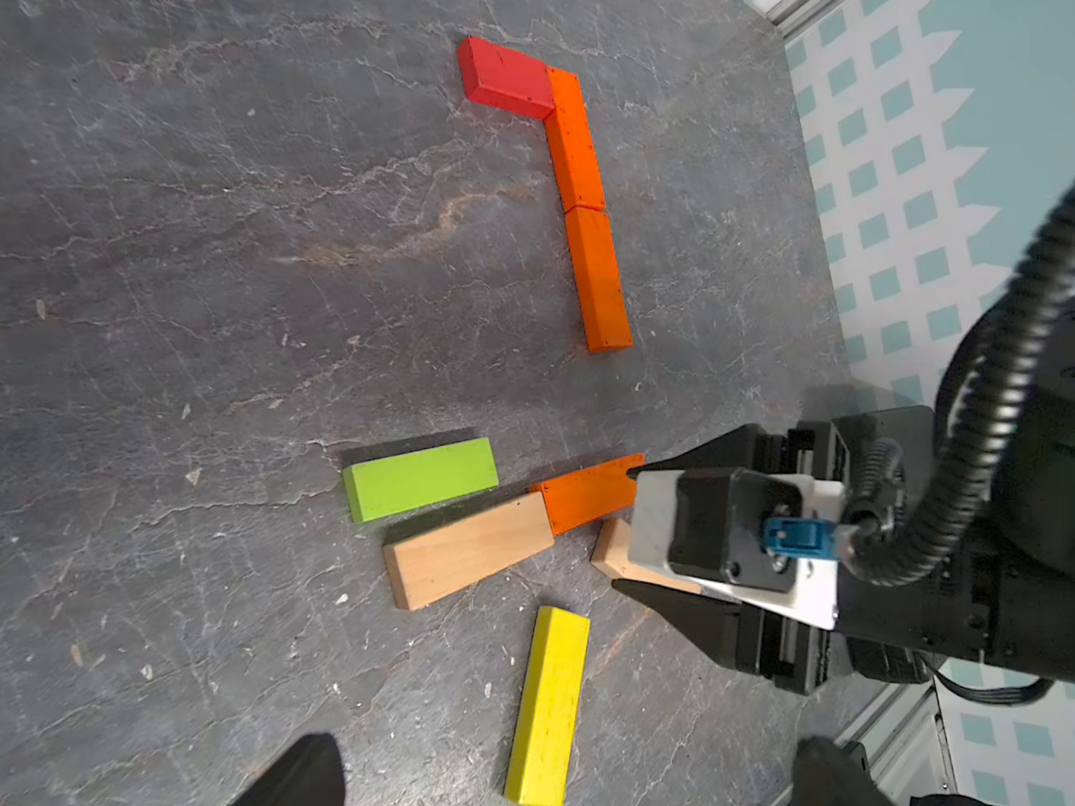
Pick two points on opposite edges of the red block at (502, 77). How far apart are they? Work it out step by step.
Real size ≈ 6.2 cm
Opposite edges: (459, 65), (552, 91)
Size in the image = √((552 − 459)² + (91 − 65)²) = 97 px
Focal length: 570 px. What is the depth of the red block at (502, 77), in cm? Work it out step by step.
Distance from the camera = focal length × real size ÷ size in the image = 570 × 6.2 ÷ 97 = 36.4 cm
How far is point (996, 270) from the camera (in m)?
0.592
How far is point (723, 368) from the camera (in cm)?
48.2
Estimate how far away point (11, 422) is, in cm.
19.0
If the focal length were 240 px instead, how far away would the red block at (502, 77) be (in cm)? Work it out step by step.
Distance from the camera = focal length × real size ÷ size in the image = 240 × 6.2 ÷ 97 = 15.3 cm
